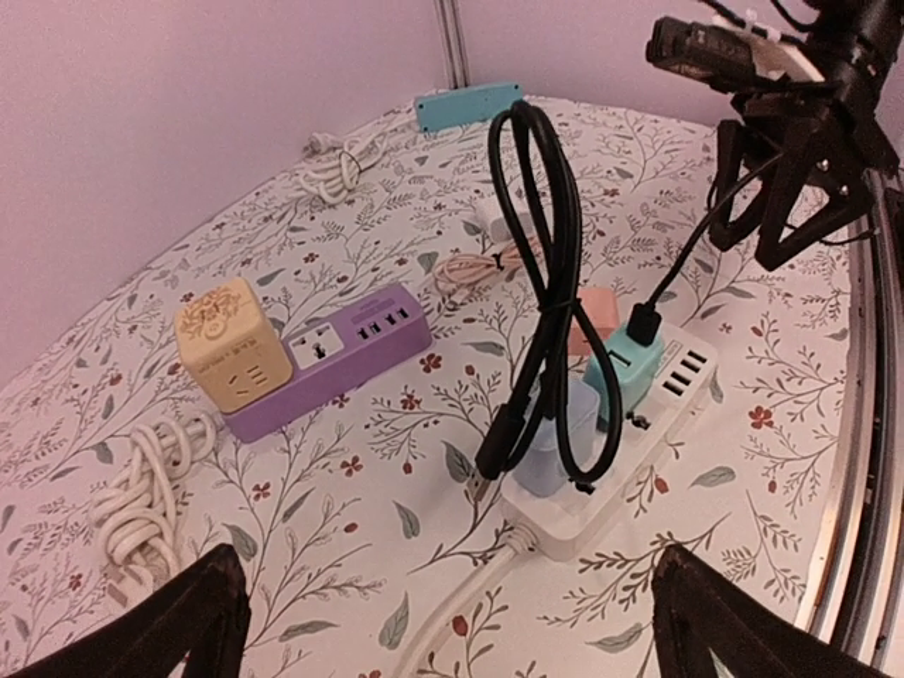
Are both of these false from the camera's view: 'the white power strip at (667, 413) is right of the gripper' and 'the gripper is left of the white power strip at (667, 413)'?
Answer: no
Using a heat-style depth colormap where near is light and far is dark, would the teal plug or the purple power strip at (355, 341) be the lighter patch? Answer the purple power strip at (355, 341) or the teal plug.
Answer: the teal plug
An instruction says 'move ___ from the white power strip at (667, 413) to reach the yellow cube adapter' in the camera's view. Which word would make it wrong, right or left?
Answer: right
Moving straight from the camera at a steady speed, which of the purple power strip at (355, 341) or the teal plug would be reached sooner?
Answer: the teal plug
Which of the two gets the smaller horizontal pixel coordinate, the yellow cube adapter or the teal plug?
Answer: the yellow cube adapter
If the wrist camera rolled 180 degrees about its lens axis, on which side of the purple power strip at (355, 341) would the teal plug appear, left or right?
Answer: left
